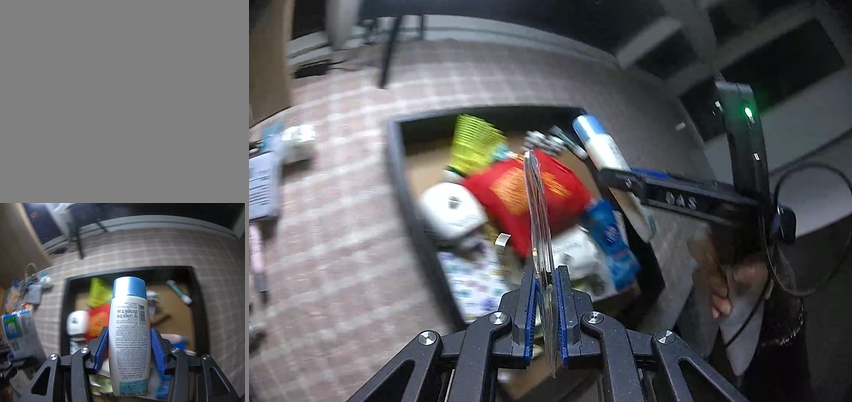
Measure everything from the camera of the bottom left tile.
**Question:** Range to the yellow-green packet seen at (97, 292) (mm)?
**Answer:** 259 millimeters

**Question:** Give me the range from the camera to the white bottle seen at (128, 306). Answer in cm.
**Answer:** 11.2 centimeters

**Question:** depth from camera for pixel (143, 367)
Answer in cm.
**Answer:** 9.5 centimeters

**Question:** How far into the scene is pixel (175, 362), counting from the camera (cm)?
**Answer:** 6.7 centimeters

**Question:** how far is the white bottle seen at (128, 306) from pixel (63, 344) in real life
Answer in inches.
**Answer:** 8.6 inches

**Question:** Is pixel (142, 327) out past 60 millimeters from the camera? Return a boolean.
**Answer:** true

